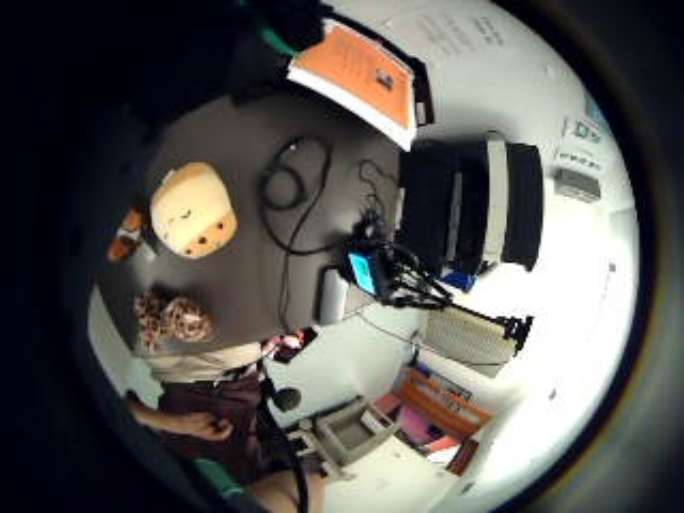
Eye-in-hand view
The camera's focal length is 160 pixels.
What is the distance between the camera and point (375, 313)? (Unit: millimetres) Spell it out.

One thousand eight hundred seventeen millimetres.

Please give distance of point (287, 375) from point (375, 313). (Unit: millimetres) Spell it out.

One thousand one hundred seventy-four millimetres.

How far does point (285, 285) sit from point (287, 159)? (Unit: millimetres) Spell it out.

Two hundred sixty millimetres.

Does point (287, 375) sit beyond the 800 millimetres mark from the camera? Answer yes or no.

Yes.

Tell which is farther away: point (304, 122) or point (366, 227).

Point (366, 227).

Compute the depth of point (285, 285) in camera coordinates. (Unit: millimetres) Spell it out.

Three hundred twenty-seven millimetres.

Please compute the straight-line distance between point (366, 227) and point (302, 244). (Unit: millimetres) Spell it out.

One hundred eighty millimetres.

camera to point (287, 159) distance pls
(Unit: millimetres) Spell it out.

Two hundred eighty-two millimetres.

